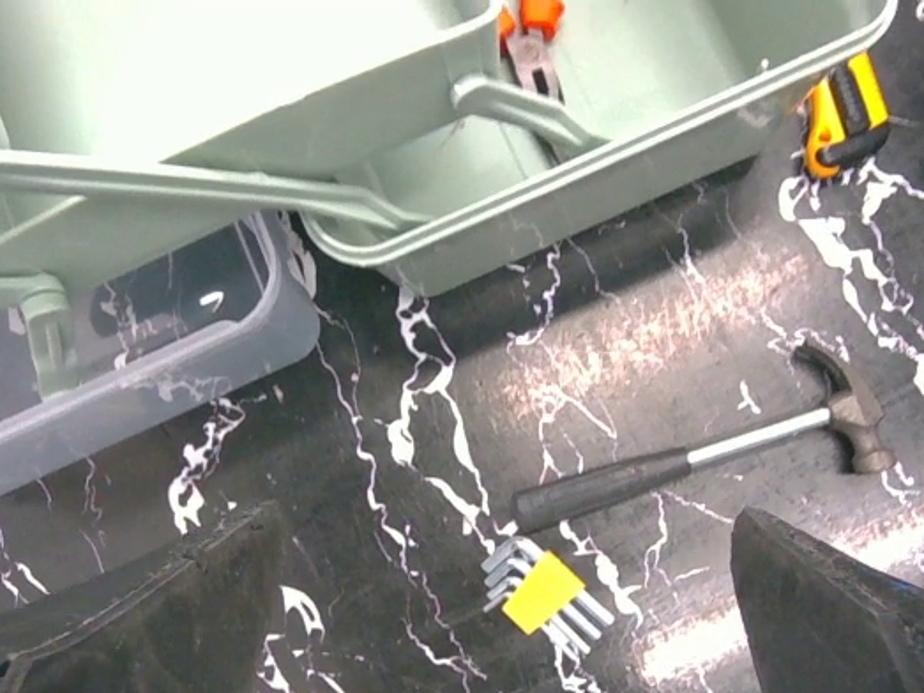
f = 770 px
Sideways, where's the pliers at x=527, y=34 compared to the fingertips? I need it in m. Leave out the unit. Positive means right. 0.007
